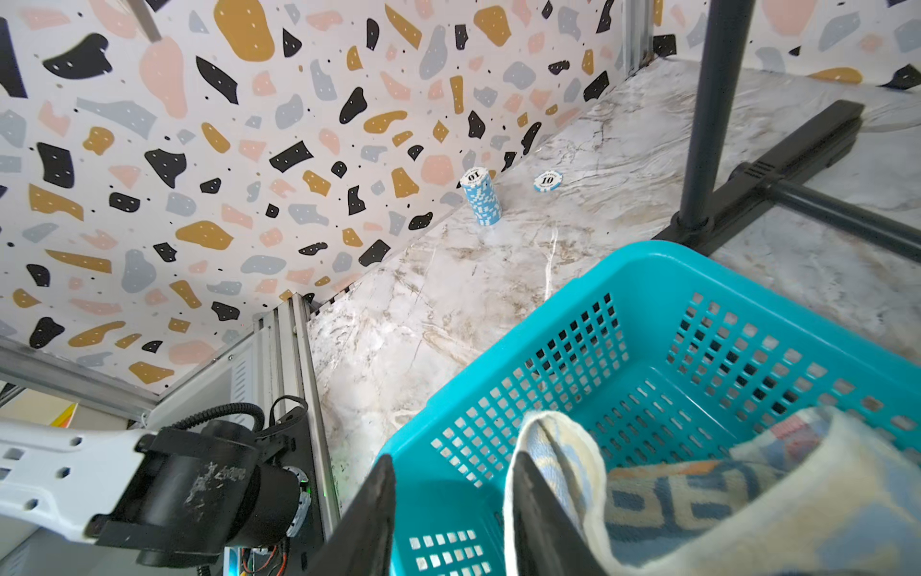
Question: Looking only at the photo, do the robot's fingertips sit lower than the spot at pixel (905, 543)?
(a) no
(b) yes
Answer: a

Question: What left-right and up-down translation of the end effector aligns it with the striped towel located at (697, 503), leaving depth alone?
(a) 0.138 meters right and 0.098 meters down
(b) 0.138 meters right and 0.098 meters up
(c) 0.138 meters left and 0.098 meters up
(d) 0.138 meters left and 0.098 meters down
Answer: a

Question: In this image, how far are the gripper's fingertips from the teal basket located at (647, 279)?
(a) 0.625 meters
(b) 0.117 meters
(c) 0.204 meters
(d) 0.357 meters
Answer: c

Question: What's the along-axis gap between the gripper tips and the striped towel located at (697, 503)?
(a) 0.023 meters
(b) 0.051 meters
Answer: b

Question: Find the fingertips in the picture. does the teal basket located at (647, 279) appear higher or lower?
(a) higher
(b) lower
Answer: a

